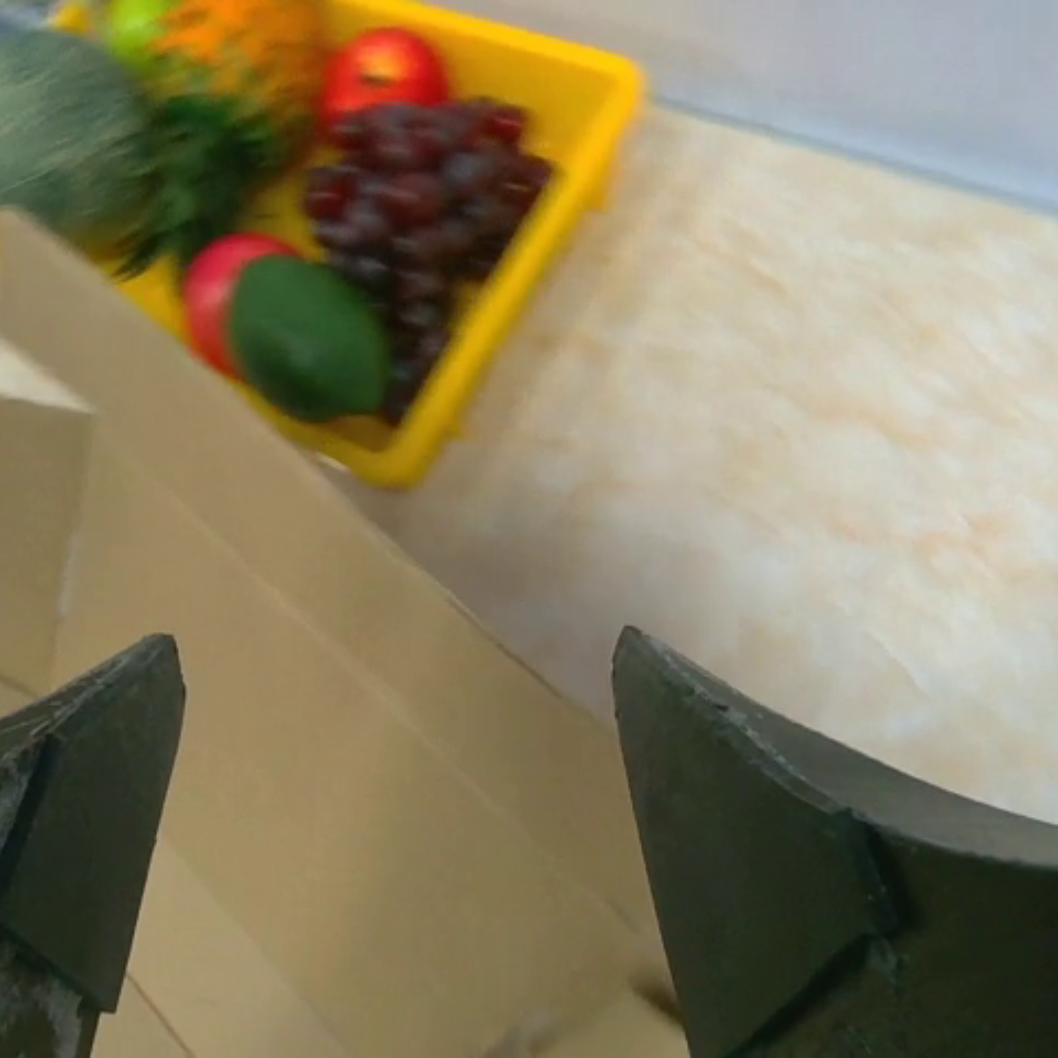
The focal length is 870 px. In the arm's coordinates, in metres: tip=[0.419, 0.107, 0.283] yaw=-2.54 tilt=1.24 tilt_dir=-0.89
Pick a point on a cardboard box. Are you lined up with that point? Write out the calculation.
Cardboard box: pixel (400, 871)
Where the gripper would land if lowered straight down: (487, 734)
Offset right in the picture ≈ -0.039 m
Offset up in the picture ≈ -0.037 m
Picture right, in the arm's axes = (cos(yaw), sin(yaw)) = (cos(-2.54), sin(-2.54)) = (-0.824, -0.566)
Picture up, in the arm's axes = (-sin(yaw), cos(yaw)) = (0.566, -0.824)
Move = offset right · picture right + offset up · picture up = -0.039 · (-0.824, -0.566) + (-0.037) · (0.566, -0.824) = (0.011, 0.053) m
Goal = tip + move = (0.419, 0.107) + (0.011, 0.053) = (0.430, 0.160) m
Distance to move = √(0.011² + 0.053²) = 0.054 m
Lined up (within 0.02 m)? 0.054 ≥ 0.02, so no
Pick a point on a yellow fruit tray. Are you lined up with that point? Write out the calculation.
Yellow fruit tray: pixel (580, 93)
Where the gripper would land if lowered straight down: (487, 734)
Offset right in the picture ≈ 0.045 m
Offset up in the picture ≈ 0.332 m
Picture right, in the arm's axes = (cos(yaw), sin(yaw)) = (cos(-2.54), sin(-2.54)) = (-0.824, -0.566)
Picture up, in the arm's axes = (-sin(yaw), cos(yaw)) = (0.566, -0.824)
Move = offset right · picture right + offset up · picture up = 0.045 · (-0.824, -0.566) + 0.332 · (0.566, -0.824) = (0.151, -0.299) m
Goal = tip + move = (0.419, 0.107) + (0.151, -0.299) = (0.570, -0.192) m
Distance to move = √(0.151² + (-0.299)²) = 0.335 m
Lined up (within 0.02 m)? 0.335 ≥ 0.02, so no
